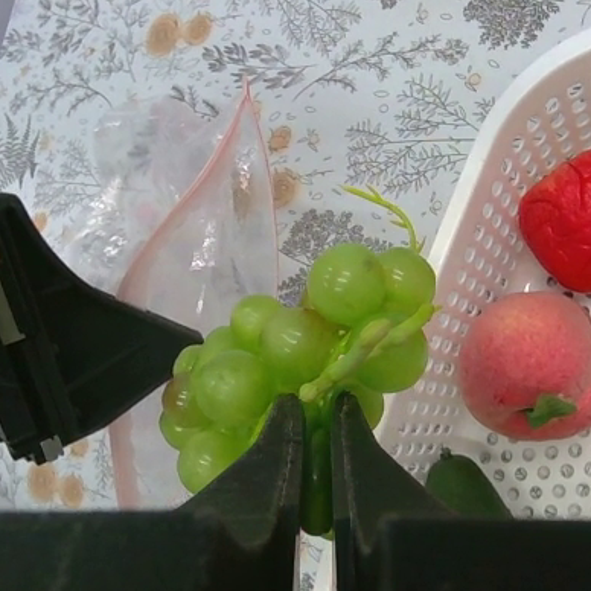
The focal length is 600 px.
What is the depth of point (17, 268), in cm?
21.0
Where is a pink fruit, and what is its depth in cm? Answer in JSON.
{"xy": [536, 364], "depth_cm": 26.5}
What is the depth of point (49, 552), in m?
0.03
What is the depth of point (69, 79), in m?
0.57
